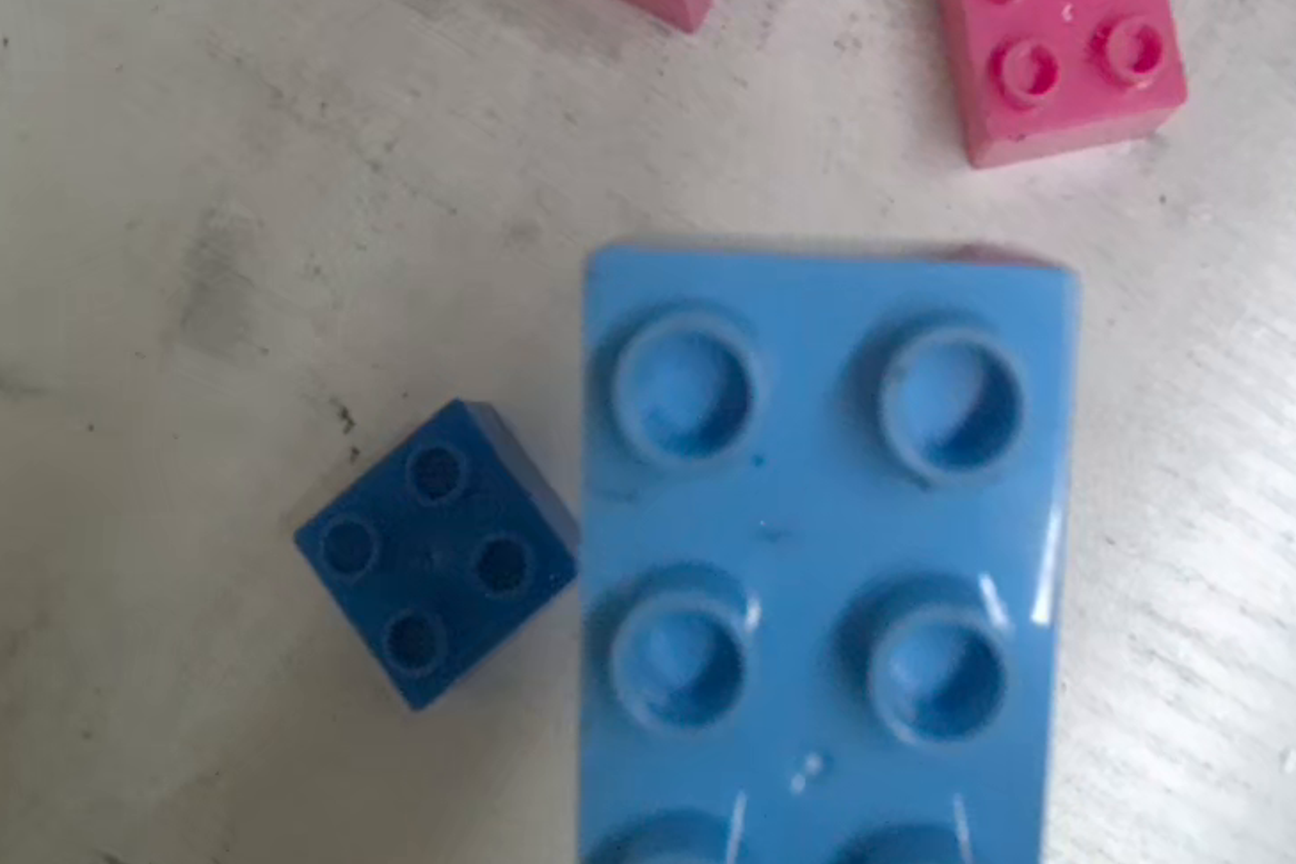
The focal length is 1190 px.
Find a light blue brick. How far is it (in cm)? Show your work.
Location: (824, 408)
Edges: (581, 736), (1047, 756)
Size in pixels = √((1047 - 581)² + (756 - 736)²) = 466 px
True size ≈ 3.3 cm
Depth = focal length · true size / size in pixels = 1190 · 3.3 / 466 = 8.4 cm
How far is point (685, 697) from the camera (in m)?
0.082
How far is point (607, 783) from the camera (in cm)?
8.3
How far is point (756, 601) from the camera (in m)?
0.082
